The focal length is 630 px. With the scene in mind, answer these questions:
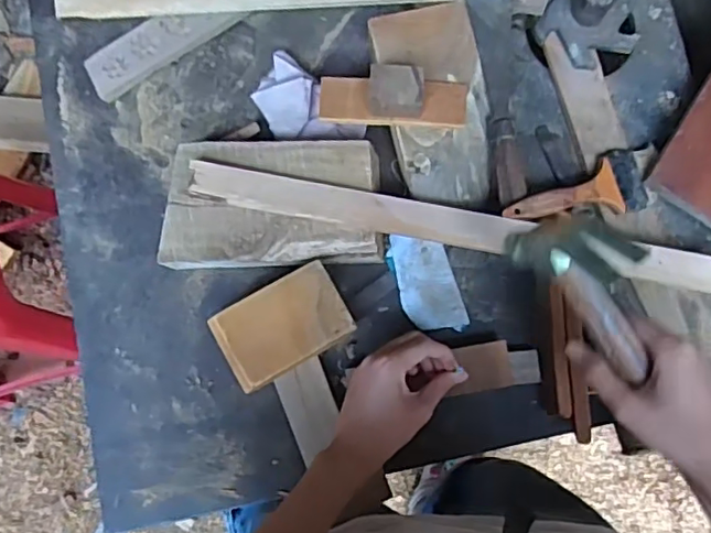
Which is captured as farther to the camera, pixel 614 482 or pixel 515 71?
pixel 614 482

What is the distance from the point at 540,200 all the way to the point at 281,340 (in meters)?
0.272

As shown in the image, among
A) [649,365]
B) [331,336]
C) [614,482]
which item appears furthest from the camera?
[614,482]

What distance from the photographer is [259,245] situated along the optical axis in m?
0.576

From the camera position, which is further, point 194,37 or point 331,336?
point 194,37

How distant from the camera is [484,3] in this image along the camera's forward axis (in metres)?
0.607

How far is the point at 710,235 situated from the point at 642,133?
0.123 meters

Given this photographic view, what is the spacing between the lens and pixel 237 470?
0.576 meters

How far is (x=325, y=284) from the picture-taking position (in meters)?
0.559

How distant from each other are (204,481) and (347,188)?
11.70 inches

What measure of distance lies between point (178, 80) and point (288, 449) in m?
0.379

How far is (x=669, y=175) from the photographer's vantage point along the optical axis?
59.6cm

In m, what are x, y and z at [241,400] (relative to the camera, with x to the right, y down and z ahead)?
(-0.105, 0.126, 0.590)

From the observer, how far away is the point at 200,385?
1.941 feet

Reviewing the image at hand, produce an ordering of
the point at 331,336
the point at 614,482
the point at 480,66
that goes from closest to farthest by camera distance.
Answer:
the point at 331,336 < the point at 480,66 < the point at 614,482

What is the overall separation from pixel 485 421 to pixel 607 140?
306mm

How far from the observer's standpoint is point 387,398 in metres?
0.497

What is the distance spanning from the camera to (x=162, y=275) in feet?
2.009

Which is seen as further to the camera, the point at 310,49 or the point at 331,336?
the point at 310,49

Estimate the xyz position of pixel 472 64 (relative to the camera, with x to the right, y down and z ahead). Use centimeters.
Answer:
(11.2, -19.1, 60.8)

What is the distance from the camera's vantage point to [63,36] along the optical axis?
0.657 metres

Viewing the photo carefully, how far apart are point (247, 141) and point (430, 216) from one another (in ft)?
0.619

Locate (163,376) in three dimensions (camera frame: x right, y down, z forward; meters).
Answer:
(-0.178, 0.103, 0.595)
